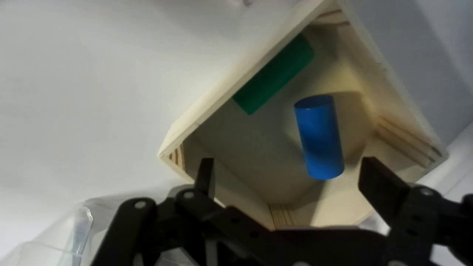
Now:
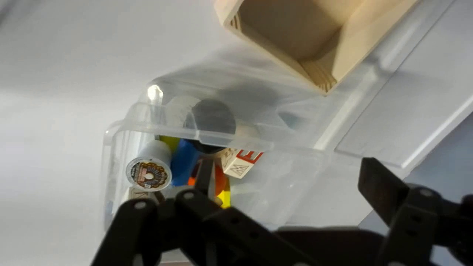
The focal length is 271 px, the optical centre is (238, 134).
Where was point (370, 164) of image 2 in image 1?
on the gripper
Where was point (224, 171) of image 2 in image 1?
out of view
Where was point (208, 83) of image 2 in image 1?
hidden
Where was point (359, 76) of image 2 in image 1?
hidden
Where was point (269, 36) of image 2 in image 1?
[236, 174]
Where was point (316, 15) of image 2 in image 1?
[295, 160]
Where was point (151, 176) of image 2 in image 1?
out of view
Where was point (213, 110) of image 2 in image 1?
hidden
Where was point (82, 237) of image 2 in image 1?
out of view
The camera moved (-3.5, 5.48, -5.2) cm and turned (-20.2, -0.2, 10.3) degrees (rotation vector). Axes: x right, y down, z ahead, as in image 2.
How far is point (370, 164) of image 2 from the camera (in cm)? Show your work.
Match in image 1: it moves with the camera, so can't triangulate
Depth ~ 14.7 cm
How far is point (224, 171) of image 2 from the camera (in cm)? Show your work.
Match in image 1: out of view, so can't triangulate
Depth ~ 35.3 cm
